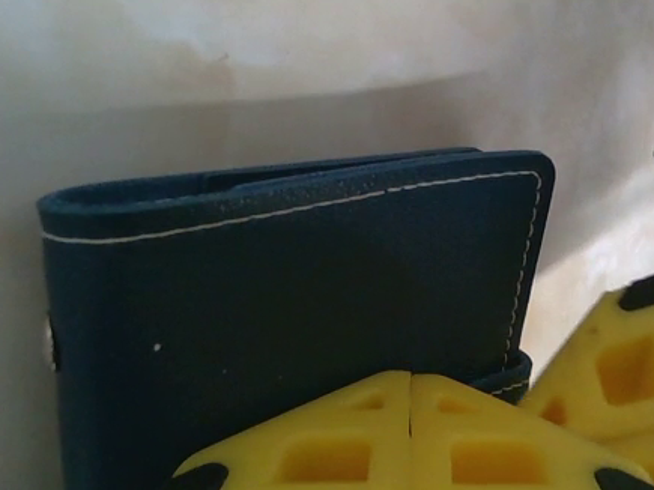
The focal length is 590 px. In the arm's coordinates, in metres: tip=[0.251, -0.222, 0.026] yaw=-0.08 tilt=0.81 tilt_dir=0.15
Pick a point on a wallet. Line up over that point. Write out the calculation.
Wallet: at (220, 296)
Spot straight below the gripper: (344, 363)
Gap right in the picture ≈ -0.028 m
Gap up in the picture ≈ 0.027 m
Picture right, in the arm's axes = (cos(yaw), sin(yaw)) = (cos(-0.08), sin(-0.08)) = (0.997, -0.080)
Picture up, in the arm's axes = (-sin(yaw), cos(yaw)) = (0.080, 0.997)
Move = gap right × picture right + gap up × picture up = -0.028 × (0.997, -0.080) + 0.027 × (0.080, 0.997) = (-0.026, 0.029) m
Target = tip + move = (0.251, -0.222) + (-0.026, 0.029) = (0.225, -0.193) m
Length of the move = √((-0.026)² + 0.029²) = 0.039 m
Lined up before the move (within 0.02 m)? 0.039 ≥ 0.02, so no
